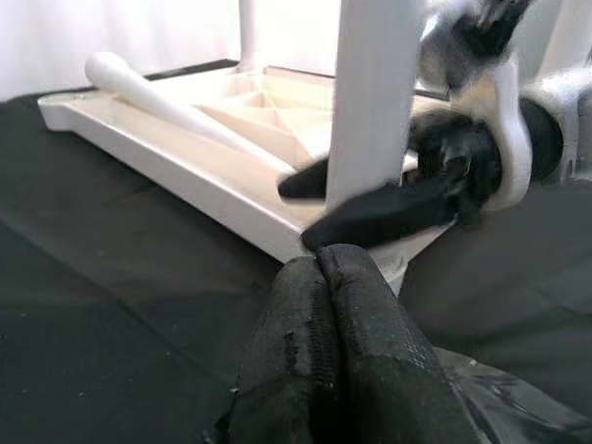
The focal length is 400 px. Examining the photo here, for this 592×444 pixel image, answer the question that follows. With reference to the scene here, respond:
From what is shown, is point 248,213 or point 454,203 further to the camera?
point 248,213

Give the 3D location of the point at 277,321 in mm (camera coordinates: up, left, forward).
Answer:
(-17, 3, 67)

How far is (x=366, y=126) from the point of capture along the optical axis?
177mm

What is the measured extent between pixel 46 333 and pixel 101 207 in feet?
0.48

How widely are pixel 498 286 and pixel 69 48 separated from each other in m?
0.69

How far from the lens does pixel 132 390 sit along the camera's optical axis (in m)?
0.20

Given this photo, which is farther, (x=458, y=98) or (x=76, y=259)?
(x=76, y=259)

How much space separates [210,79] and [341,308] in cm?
52.5

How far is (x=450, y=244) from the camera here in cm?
32.0

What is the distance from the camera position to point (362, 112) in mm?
176

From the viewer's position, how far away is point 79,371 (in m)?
0.21

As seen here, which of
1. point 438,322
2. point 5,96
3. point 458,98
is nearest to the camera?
point 458,98

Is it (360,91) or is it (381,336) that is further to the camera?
(360,91)

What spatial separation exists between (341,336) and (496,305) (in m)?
0.23

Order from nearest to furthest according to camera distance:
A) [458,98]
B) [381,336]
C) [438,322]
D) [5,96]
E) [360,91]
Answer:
[381,336] < [360,91] < [458,98] < [438,322] < [5,96]

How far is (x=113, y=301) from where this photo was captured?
0.26 metres

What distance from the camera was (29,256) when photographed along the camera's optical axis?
294 mm

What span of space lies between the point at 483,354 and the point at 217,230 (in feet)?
0.68

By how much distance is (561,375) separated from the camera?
0.712 ft

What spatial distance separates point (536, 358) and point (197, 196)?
0.25 meters

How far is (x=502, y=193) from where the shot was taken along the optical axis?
0.663 feet

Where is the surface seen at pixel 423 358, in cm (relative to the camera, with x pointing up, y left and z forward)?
(-2.0, -1.9, 6.0)

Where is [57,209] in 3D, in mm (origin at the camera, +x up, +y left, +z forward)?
(11, 209, 350)
